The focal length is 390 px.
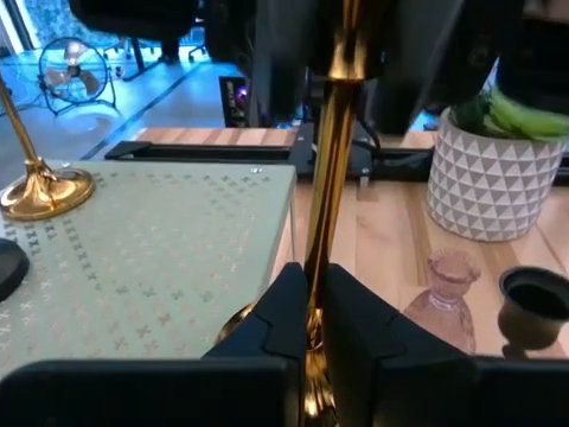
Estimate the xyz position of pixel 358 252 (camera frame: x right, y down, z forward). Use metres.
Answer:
(0.088, 0.046, 0.458)

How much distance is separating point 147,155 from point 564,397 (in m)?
0.71

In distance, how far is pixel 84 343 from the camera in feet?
0.59

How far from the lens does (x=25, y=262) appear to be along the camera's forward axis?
0.23 m

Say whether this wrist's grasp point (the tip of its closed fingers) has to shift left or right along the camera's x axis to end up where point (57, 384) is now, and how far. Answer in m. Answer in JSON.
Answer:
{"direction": "left", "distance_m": 0.029}

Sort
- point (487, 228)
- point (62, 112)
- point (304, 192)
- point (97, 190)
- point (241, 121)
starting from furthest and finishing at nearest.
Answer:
point (62, 112), point (241, 121), point (304, 192), point (487, 228), point (97, 190)

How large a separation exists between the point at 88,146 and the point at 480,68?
3257 millimetres

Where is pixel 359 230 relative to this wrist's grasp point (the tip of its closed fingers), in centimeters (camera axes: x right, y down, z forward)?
(8.7, 0.2, 38.1)

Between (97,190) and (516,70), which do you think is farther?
(97,190)

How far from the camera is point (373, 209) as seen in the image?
1.737 feet

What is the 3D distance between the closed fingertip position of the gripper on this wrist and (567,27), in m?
0.10

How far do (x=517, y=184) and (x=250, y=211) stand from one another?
308mm

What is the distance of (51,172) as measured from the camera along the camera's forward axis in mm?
292

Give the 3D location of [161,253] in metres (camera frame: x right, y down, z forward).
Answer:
(-0.075, 0.024, 0.234)

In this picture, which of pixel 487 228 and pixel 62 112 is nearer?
pixel 487 228

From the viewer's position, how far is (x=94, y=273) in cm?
22.2

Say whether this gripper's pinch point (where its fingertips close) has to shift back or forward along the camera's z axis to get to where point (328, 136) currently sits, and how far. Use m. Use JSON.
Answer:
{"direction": "back", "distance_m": 0.027}

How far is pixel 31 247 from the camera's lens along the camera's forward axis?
0.810 feet

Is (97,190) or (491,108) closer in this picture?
(97,190)

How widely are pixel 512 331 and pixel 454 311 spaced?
14.8 cm

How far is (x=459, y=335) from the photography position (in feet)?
1.07

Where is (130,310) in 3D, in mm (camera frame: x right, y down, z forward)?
(-79, 50, 196)

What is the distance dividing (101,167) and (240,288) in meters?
0.21

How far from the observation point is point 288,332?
0.216 feet

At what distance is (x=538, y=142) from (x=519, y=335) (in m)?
0.29

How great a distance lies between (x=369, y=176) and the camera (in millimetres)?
571

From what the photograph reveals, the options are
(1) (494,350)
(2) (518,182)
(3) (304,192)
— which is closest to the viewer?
(1) (494,350)
